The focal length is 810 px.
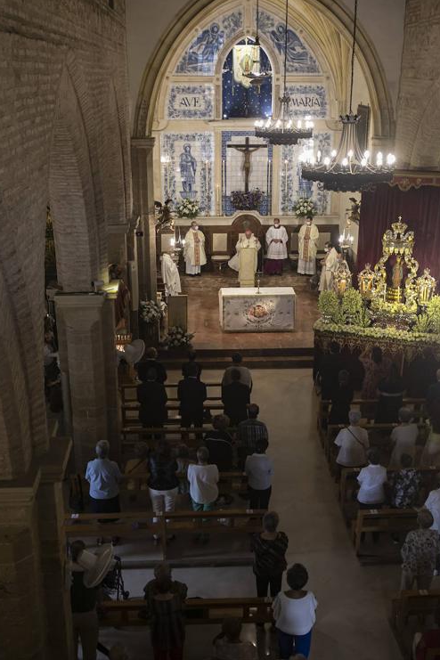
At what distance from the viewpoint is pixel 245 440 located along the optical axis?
407 inches

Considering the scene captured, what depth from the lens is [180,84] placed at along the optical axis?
22617 millimetres

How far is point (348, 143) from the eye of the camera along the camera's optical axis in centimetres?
934

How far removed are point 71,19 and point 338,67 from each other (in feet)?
47.7

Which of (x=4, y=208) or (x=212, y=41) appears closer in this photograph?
(x=4, y=208)

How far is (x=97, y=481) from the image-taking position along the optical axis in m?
9.60

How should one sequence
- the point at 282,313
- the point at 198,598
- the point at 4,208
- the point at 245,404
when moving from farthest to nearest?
the point at 282,313 → the point at 245,404 → the point at 198,598 → the point at 4,208

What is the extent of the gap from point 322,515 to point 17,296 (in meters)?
5.98

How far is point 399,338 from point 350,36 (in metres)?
6.36

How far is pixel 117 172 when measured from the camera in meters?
13.8

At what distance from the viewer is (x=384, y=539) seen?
9.95 m

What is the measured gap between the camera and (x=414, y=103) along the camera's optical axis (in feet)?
50.6

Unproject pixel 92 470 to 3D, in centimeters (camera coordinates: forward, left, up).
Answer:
(958, 151, -167)

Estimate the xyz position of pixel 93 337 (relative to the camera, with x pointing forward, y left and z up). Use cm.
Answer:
(1077, 168, -10)

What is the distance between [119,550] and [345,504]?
2974 millimetres

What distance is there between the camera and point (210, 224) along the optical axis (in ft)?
76.2

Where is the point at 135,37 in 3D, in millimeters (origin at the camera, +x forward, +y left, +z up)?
(15804, 1625, 5640)

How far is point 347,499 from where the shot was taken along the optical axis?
35.6 ft

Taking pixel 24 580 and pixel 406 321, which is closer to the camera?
pixel 24 580

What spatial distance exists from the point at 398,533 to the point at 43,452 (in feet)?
17.0

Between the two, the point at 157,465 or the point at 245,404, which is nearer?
the point at 157,465

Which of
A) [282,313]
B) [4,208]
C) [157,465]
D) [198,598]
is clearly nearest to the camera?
[4,208]

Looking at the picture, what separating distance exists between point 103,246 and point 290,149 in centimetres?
1328
